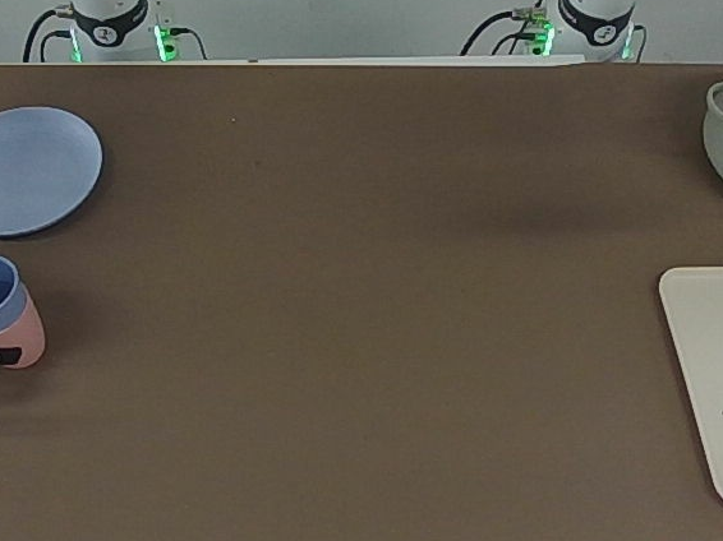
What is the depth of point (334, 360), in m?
0.95
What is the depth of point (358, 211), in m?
1.08
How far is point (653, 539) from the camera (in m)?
0.84
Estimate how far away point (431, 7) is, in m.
1.95
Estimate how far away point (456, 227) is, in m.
1.07
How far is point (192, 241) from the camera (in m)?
1.05
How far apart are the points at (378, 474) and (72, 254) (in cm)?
49.1
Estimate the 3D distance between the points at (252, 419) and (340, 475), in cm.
12.1
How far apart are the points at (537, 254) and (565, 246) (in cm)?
4.2
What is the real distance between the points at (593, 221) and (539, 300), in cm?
15.3
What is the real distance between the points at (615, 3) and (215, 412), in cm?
88.6
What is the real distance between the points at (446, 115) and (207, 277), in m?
0.44
